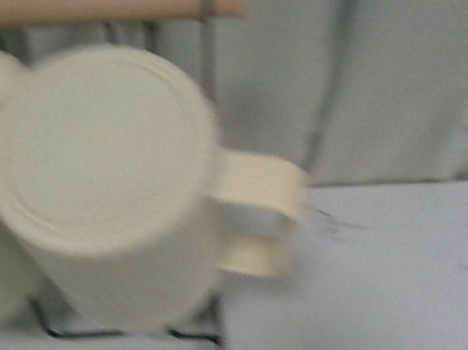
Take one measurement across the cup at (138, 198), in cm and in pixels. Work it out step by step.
True size ~ 10.9 cm
Edge pixels: (10, 92), (225, 269)
Size in the image = sqrt((225 - 10)**2 + (269 - 92)**2) = 278 px
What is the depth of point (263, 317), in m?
0.345
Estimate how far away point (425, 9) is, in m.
0.285
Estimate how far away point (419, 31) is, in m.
0.295
